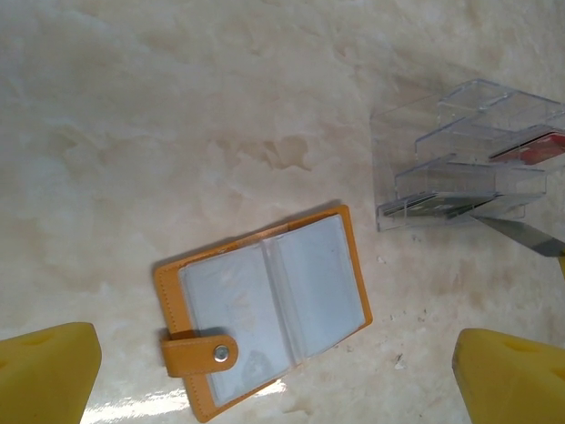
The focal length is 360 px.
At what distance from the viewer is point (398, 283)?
32.9 centimetres

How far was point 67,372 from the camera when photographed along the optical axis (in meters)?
0.080

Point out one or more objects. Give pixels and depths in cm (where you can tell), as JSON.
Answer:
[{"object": "card holder", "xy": [262, 310], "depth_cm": 24.3}, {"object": "clear tray", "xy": [462, 156]}]

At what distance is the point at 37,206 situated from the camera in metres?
0.187

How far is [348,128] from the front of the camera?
0.308 m

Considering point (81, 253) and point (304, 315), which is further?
point (304, 315)

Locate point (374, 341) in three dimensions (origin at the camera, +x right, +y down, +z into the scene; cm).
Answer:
(7.9, 11.2, 31.0)

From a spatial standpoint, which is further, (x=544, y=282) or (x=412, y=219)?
(x=544, y=282)

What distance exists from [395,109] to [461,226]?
14.8cm

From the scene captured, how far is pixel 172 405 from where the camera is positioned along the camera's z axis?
0.714 feet

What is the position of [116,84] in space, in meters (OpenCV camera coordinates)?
(-0.100, -0.077, 0.211)

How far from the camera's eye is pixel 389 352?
0.319 metres

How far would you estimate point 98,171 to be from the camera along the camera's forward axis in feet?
0.668

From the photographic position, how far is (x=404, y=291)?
0.333m

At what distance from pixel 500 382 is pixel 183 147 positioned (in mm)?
205

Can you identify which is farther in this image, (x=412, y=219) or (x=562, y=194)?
(x=562, y=194)

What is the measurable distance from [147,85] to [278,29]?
0.116 metres

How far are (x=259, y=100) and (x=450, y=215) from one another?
22.0 cm
